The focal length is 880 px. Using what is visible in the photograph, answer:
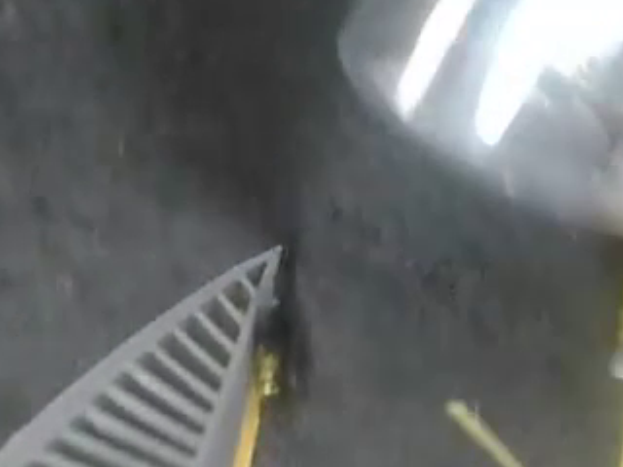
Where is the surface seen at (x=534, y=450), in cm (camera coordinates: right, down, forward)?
(3.7, 3.6, 14.8)

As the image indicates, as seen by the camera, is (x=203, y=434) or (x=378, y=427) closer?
(x=203, y=434)

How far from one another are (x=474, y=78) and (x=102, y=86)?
0.167 feet

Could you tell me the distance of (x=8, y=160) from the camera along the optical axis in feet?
0.43

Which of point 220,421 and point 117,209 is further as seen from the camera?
point 117,209

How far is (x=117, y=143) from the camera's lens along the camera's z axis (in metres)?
0.13

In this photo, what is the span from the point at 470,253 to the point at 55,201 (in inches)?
2.41

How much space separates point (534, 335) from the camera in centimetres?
13.8

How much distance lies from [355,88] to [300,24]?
12 millimetres

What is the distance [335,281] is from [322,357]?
1.4cm

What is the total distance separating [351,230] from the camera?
0.431 feet

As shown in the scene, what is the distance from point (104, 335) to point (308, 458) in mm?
39

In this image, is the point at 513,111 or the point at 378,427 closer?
the point at 513,111

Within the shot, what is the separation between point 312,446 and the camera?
0.494 ft

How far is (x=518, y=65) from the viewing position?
0.11 metres

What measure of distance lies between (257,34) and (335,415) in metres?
0.06

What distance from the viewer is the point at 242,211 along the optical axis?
0.13m

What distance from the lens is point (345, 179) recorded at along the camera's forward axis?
5.02 inches

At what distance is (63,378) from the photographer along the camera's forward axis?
147mm

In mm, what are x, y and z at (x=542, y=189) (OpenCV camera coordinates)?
(33, -6, 124)

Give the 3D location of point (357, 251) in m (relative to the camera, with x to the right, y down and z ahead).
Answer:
(0.007, 0.003, 0.133)
